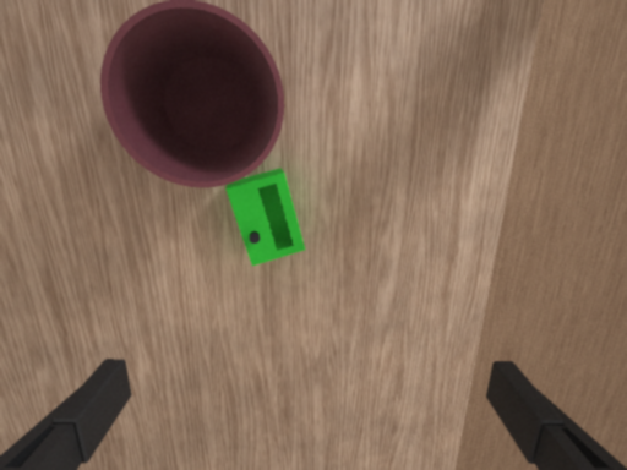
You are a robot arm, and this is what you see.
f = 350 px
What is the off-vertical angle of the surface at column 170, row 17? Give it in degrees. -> 2
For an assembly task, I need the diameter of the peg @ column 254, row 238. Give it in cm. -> 1
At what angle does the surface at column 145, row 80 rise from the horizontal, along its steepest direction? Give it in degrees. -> 84
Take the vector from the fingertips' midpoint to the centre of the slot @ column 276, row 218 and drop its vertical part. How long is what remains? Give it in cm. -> 1
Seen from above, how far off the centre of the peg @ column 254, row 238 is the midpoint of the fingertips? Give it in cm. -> 2
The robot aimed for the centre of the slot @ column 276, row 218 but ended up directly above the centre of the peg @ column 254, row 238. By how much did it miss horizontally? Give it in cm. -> 2
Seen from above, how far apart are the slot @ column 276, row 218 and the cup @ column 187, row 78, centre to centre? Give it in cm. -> 10
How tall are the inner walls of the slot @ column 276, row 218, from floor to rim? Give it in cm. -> 2
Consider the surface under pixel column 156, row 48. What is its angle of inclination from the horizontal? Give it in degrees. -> 85
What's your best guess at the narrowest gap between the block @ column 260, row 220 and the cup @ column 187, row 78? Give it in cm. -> 2
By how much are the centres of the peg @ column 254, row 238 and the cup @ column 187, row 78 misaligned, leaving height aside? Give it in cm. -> 10
